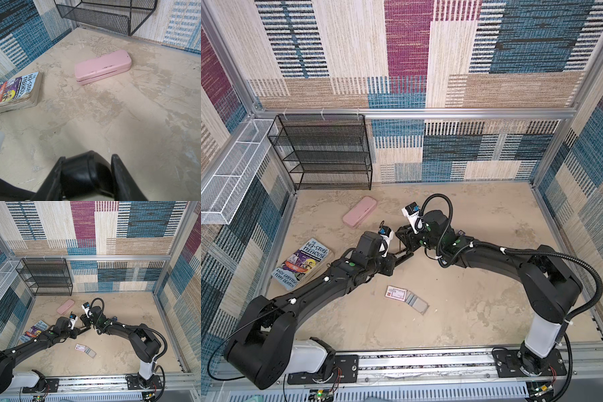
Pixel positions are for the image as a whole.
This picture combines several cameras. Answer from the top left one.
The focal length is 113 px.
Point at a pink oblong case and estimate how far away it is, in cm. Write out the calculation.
Position in the image: (103, 67)
Edge pixels: (75, 76), (130, 57)
Size in pixels = sqrt((130 - 75)^2 + (76 - 57)^2) = 58 px
Actual size: about 16.2 cm
Depth = focal length * actual size / size in pixels = 113 * 16.2 / 58 = 31.6 cm
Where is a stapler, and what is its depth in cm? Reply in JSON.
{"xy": [82, 172], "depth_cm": 7.4}
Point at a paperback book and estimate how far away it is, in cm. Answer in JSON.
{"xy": [9, 94], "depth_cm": 35.6}
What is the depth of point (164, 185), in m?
0.181
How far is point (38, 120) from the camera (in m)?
0.309
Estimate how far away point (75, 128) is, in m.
0.271
